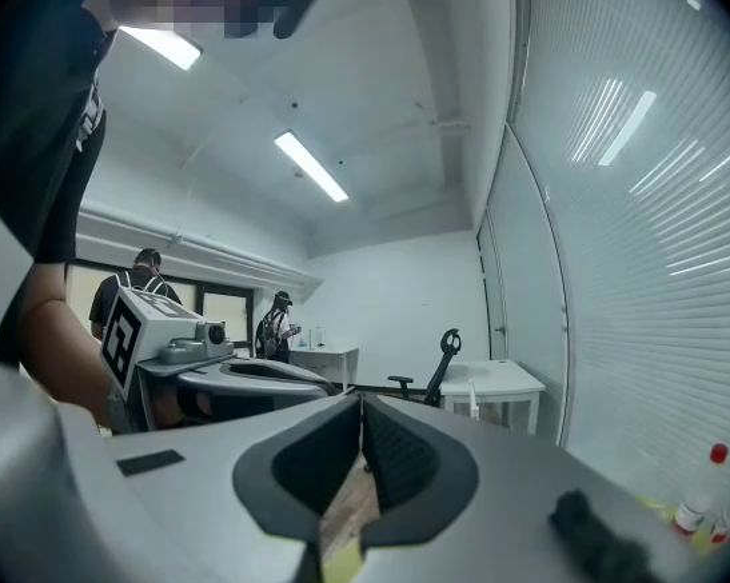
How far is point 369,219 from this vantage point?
11.906 ft

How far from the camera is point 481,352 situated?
268.5cm

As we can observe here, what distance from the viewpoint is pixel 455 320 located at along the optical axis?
2874 millimetres

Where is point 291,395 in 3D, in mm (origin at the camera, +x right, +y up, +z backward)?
(-43, -61, -106)

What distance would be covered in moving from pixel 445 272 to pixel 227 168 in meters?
3.62

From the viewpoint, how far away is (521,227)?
1.23 metres

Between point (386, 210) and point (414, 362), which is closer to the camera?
point (414, 362)

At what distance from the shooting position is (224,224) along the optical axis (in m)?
2.40

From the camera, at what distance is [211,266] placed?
2.12m

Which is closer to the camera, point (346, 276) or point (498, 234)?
point (498, 234)

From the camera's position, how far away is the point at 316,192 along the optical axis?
322.3cm

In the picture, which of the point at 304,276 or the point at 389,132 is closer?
the point at 389,132

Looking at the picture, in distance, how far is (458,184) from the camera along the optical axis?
3.08 m

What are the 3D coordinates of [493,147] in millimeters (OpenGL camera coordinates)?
(1042, 1173, -1285)

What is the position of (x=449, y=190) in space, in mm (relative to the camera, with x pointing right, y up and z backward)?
(1445, 1744, -3134)

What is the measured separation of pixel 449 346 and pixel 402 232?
240.0 cm

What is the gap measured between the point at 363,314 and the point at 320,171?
89.12 inches

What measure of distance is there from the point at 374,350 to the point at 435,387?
1.99 metres

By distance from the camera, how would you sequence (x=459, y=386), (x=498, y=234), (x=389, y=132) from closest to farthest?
(x=459, y=386), (x=498, y=234), (x=389, y=132)

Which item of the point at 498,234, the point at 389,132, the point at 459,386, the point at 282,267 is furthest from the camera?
the point at 282,267

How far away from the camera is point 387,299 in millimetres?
3302

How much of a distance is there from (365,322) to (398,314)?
0.59 m

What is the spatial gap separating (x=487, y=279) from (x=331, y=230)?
291.7cm
